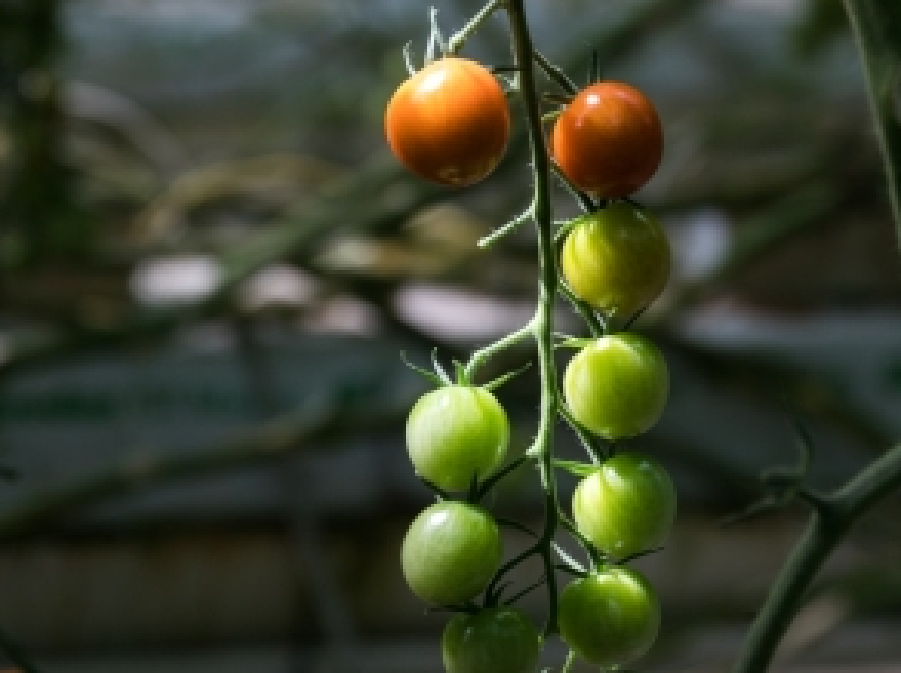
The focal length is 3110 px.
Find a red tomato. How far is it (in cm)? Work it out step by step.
Location: (450, 124)
Edge pixels: (441, 185), (465, 59)
Size in pixels = sqrt((465 - 441)^2 + (185 - 59)^2) = 128 px
Actual size: about 2.9 cm
Distance from the camera = focal length * actual size / size in pixels = 3110 * 2.9 / 128 = 70.5 cm
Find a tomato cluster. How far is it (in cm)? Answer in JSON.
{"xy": [588, 404], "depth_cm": 69.9}
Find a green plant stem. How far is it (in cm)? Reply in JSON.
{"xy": [527, 69], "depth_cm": 69.8}
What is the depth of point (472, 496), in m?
0.700
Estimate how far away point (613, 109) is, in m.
0.695
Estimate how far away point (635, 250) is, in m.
0.697
